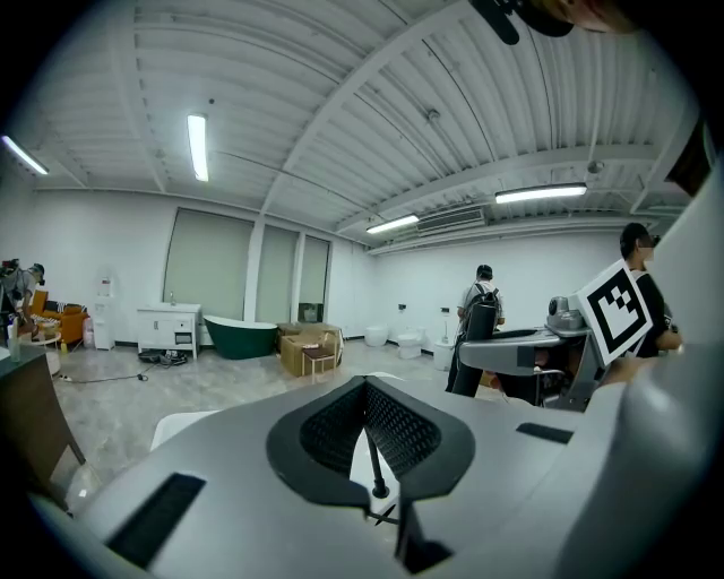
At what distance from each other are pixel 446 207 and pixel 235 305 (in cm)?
450.4

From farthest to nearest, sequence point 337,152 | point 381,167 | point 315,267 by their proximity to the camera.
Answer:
1. point 315,267
2. point 381,167
3. point 337,152

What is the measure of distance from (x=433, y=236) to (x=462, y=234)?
58.8 cm

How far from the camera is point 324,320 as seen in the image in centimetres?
433.0

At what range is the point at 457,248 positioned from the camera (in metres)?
3.454

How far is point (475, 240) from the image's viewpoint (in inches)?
121.22

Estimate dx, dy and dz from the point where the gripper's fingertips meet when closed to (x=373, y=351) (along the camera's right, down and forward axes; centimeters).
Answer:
(24.1, 137.7, 370.8)

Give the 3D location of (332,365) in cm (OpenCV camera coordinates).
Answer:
(-50.2, 122.9, 258.4)

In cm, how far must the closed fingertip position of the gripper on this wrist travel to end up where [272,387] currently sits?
241.2

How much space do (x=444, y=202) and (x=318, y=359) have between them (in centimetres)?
324.4

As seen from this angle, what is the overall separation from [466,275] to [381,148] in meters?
2.887

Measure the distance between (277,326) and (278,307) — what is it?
0.698m

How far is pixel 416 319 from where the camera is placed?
13.306 ft

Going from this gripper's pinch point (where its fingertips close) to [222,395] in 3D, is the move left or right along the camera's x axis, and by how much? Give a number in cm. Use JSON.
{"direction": "left", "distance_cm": 160.4}

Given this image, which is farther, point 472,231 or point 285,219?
point 285,219

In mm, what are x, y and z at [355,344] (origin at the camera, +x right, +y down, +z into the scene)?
(-192, 1422, 4296)

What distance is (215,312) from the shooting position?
8.807ft

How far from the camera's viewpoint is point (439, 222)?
296.3 cm

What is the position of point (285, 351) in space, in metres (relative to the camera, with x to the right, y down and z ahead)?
(-1.220, 0.969, 2.460)

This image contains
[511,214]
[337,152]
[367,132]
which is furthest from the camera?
[511,214]

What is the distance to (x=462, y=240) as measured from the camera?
3291 millimetres

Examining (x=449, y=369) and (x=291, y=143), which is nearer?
(x=291, y=143)

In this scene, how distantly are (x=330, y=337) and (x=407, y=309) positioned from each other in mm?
2415

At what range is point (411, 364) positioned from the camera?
309.9 centimetres

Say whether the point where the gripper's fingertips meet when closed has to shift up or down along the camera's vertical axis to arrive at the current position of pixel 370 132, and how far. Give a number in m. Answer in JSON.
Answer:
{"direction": "up", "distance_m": 1.781}

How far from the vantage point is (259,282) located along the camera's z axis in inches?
130.16
